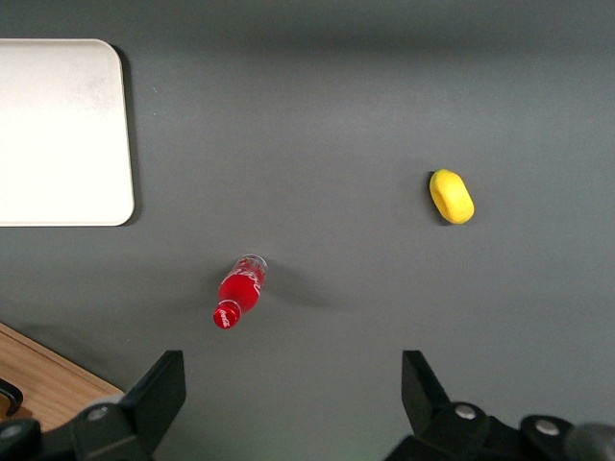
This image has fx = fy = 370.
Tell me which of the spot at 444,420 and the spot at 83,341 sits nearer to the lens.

spot at 444,420

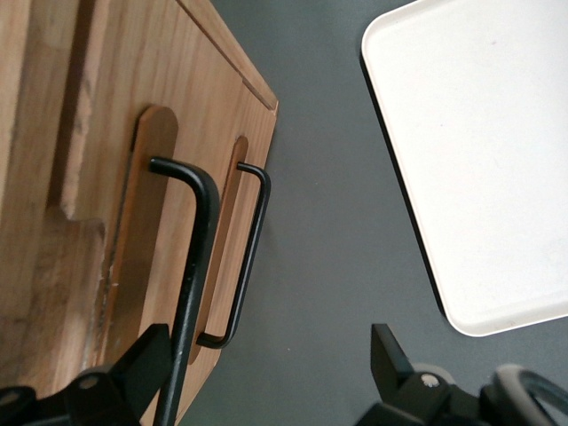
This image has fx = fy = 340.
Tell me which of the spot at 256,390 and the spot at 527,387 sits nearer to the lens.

spot at 527,387

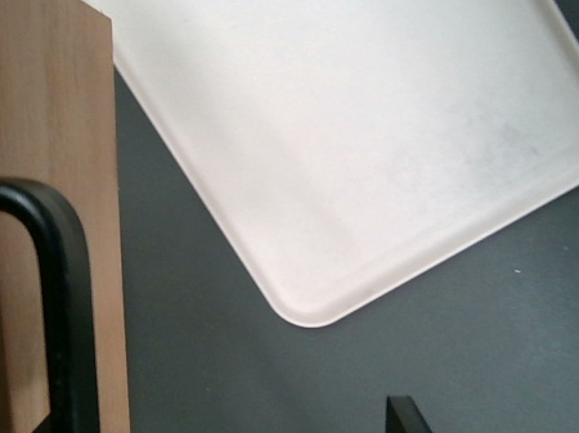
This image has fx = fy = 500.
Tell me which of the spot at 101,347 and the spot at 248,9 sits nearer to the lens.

spot at 101,347

